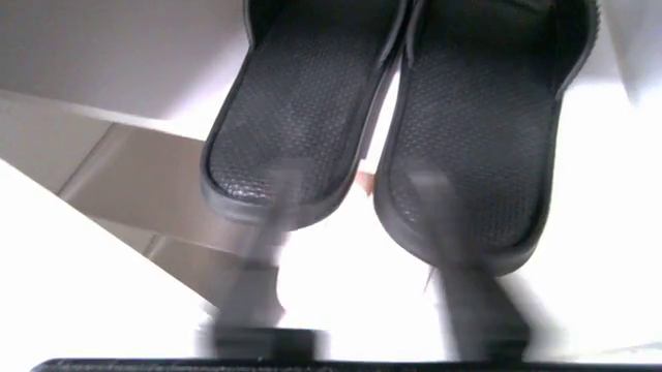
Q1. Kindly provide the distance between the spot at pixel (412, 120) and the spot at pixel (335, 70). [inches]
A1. Around 2 inches

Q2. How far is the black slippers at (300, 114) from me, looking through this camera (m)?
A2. Around 0.18 meters

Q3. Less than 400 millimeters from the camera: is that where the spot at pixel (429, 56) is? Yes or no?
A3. Yes

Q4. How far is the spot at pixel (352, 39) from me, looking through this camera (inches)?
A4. Around 8 inches

